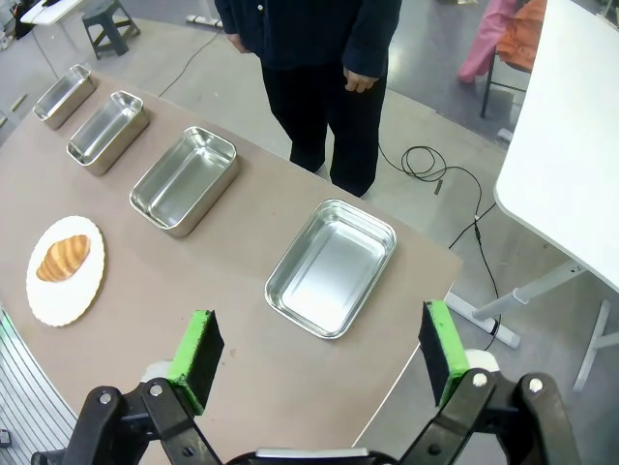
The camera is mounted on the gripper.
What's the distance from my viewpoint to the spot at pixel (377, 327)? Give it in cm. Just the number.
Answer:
49
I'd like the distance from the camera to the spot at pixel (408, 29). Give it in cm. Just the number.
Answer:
206
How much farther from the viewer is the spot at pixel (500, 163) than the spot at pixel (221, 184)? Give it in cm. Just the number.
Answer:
104
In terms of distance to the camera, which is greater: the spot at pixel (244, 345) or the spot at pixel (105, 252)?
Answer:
spot at pixel (105, 252)
